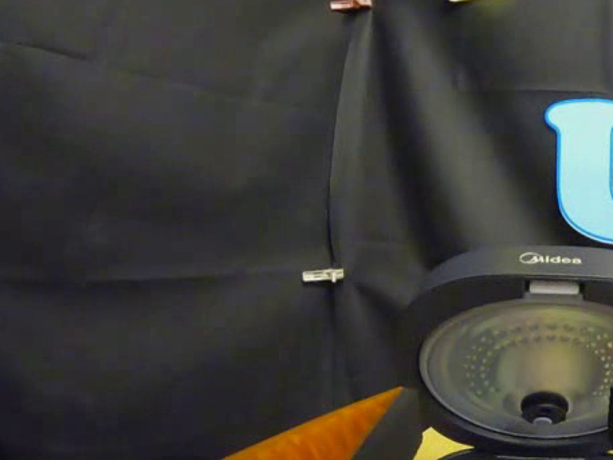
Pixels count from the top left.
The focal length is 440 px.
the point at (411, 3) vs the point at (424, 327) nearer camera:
the point at (424, 327)
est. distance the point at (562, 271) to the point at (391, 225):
30.4 inches
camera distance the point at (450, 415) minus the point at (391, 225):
-25.1 inches
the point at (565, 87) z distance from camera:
26.3 inches
